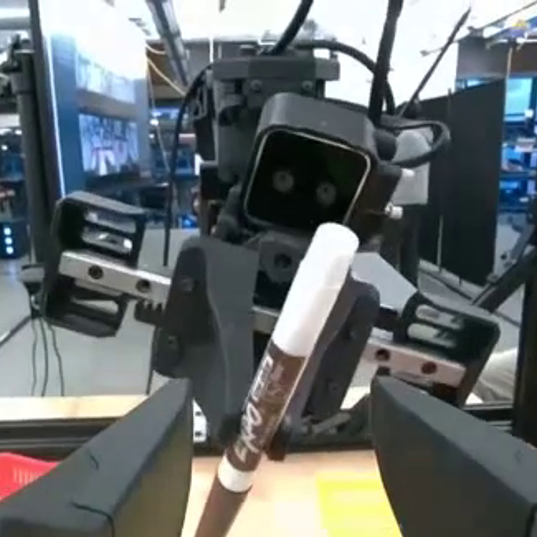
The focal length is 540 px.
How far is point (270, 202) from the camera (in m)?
0.229
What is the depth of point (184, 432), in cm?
9.2
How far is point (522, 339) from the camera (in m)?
0.624
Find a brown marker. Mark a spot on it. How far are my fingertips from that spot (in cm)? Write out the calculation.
Where the fingertips would meet: pixel (275, 396), depth ~ 11.0 cm
Brown marker: pixel (323, 273), depth ~ 12.5 cm
Ahead = object depth - fingertip depth = 12.5 - 11.0 = 1.5 cm
Right of the fingertips ~ 1.3 cm
Down from the fingertips ~ -2.6 cm
Distance = sqrt(ahead**2 + right**2 + down**2) = sqrt(1.5**2 + 1.3**2 + (-2.6)**2) = 3.3 cm
